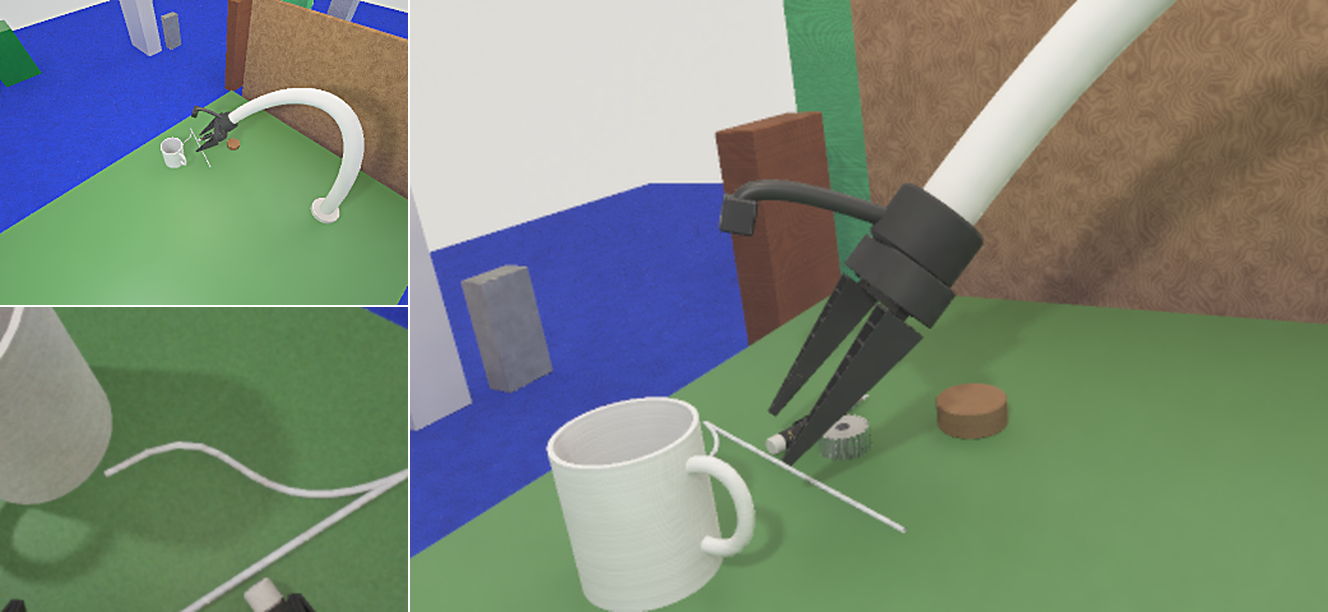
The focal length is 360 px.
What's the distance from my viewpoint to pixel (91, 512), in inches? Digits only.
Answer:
7
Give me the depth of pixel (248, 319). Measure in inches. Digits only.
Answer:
8
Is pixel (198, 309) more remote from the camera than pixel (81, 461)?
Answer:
yes
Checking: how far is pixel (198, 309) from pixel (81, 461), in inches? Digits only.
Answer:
5
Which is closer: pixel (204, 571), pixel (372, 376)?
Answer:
pixel (204, 571)
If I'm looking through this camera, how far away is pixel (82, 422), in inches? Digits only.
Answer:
6
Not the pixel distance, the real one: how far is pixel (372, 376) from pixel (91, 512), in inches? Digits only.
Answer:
6
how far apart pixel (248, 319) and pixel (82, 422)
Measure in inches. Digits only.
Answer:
5
